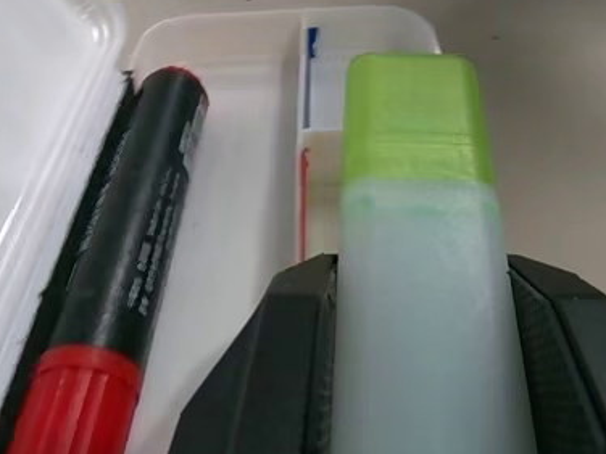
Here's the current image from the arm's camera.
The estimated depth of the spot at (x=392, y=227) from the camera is 92 mm.
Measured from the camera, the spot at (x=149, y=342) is 117 mm away.
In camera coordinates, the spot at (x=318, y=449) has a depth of 63 mm.
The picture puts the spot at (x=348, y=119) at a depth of 110 mm.
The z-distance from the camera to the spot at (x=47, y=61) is 157 mm.
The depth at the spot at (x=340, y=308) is 86 mm.
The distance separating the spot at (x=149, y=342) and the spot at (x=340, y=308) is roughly 45 mm.
